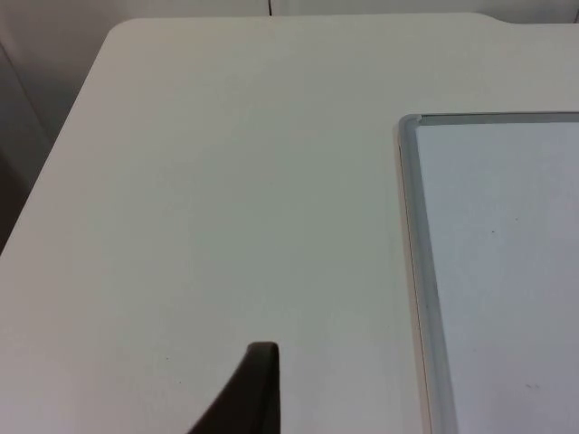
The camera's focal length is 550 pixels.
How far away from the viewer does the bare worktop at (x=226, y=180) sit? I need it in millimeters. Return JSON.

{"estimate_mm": 551}

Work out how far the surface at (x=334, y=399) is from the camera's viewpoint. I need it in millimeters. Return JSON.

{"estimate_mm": 401}

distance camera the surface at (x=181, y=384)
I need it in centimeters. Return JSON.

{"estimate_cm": 41.1}

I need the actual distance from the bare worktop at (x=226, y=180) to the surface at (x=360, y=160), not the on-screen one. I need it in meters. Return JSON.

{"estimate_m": 0.137}

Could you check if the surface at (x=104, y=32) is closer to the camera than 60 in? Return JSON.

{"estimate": true}

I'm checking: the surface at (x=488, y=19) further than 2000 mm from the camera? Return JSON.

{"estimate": false}

